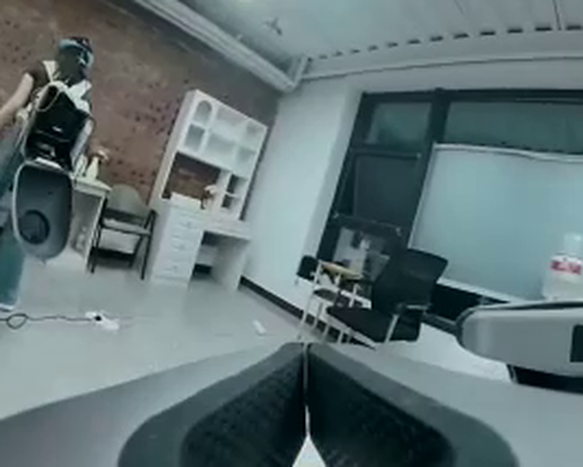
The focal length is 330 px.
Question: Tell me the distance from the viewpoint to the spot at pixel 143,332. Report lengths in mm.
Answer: 1976 mm

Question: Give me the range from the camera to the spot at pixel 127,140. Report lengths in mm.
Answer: 3064 mm

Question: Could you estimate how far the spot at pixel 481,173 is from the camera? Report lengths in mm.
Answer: 2653 mm

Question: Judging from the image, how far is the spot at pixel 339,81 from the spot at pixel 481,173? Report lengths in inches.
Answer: 75.7 in

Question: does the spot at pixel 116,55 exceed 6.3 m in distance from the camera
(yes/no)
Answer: no

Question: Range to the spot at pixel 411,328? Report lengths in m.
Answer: 2.150 m

